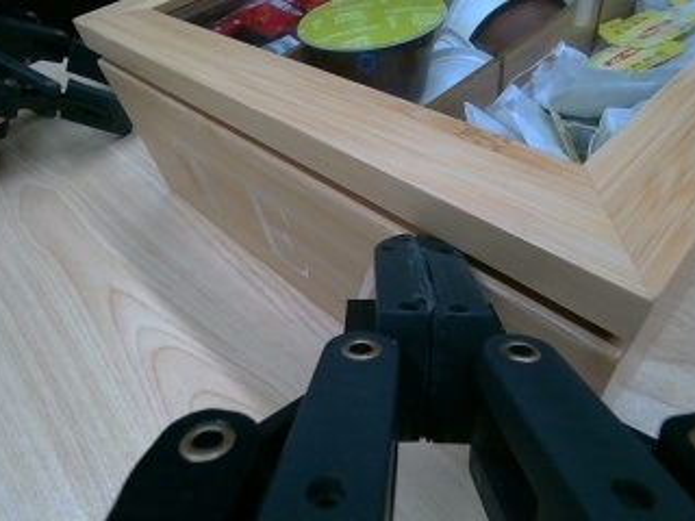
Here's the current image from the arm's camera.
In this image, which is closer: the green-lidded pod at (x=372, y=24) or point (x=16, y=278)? The green-lidded pod at (x=372, y=24) sits closer.
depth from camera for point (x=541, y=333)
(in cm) About 8.8cm.
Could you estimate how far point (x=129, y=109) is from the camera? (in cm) Maybe 22.6cm.
